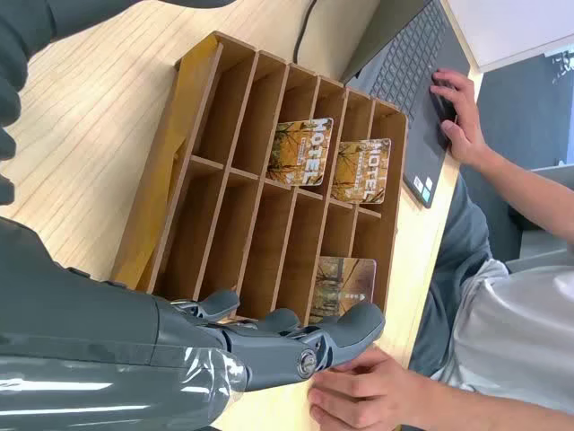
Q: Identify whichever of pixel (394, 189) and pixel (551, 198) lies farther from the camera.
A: pixel (551, 198)
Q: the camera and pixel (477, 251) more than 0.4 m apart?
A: Yes.
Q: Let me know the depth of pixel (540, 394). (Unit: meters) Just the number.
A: 0.690
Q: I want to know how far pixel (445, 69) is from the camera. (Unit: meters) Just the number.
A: 0.651
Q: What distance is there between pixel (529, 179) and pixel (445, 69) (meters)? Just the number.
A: 0.244
